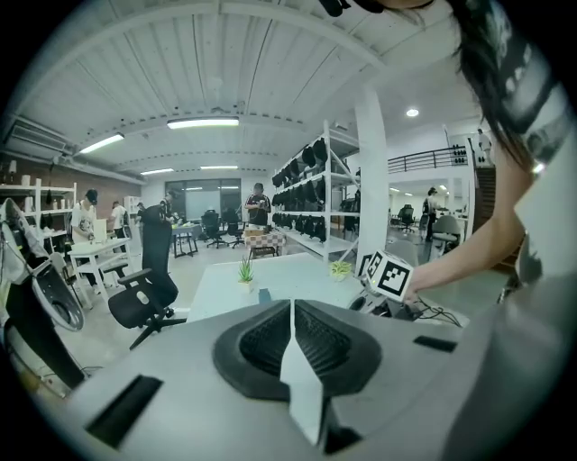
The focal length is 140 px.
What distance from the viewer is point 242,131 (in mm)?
2653

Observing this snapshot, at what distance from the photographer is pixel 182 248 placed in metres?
3.31

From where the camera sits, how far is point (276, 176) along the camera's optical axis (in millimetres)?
2713

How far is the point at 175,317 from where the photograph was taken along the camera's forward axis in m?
1.10

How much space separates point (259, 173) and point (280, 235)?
10.725 ft

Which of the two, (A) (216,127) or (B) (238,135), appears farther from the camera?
(B) (238,135)

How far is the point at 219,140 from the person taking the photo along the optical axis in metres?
2.92

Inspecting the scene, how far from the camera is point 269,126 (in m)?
2.25

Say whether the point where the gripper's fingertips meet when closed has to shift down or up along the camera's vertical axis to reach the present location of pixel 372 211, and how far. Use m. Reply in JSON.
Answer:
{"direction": "up", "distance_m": 0.270}

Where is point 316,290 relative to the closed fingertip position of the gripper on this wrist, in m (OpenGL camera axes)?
(0.093, -0.172, -0.373)

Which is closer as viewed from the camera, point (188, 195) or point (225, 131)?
point (225, 131)

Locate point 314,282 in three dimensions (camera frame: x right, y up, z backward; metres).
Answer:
(0.101, -0.215, -0.541)

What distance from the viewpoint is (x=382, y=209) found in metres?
1.32

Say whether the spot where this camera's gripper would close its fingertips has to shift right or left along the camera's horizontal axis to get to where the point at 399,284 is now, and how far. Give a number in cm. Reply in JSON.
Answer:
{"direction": "right", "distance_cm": 18.8}

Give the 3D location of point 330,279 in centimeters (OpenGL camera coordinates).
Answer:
(17.5, -21.2, -55.7)

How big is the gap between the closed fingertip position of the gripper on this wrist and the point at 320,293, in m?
0.41

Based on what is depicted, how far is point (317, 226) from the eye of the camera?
4.757 ft

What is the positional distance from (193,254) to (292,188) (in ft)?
10.09

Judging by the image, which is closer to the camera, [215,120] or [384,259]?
[384,259]

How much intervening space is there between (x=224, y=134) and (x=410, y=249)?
4.02 meters

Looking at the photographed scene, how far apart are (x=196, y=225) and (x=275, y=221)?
6.554ft

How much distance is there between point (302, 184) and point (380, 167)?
0.99 m

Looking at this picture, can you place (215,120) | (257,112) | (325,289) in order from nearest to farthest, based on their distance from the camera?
1. (325,289)
2. (215,120)
3. (257,112)

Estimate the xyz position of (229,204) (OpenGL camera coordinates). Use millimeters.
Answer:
(-2121, 917, -4483)

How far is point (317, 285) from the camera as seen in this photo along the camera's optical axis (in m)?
0.51

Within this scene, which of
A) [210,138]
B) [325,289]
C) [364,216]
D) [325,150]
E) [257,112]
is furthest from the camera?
[210,138]

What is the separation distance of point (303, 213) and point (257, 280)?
4.533 ft
